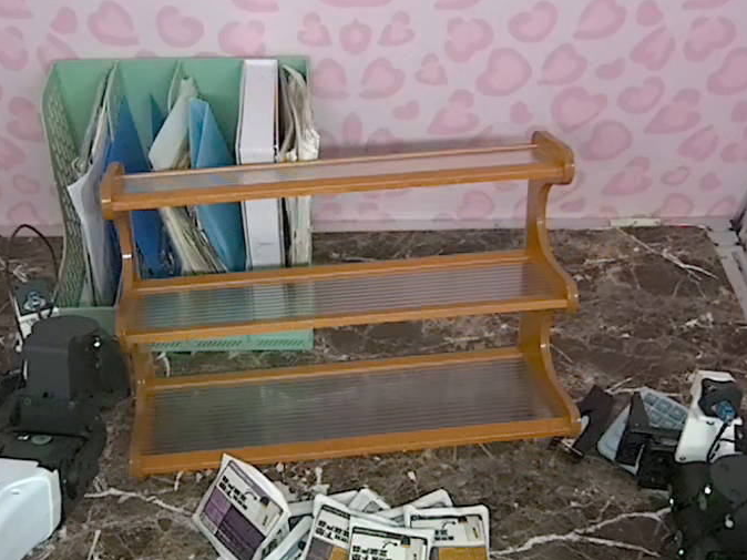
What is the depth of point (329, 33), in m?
1.045
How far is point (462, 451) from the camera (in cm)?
100.0
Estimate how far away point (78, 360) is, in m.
0.694
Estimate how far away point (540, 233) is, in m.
0.968
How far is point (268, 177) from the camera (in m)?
0.972
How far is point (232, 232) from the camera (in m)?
1.037
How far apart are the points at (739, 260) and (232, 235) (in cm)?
75.5
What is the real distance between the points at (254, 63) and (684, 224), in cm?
69.4
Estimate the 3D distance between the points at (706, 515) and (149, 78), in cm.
79.7
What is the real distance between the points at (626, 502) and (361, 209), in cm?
56.2
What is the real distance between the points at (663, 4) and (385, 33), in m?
0.338
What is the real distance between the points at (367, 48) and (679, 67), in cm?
40.8
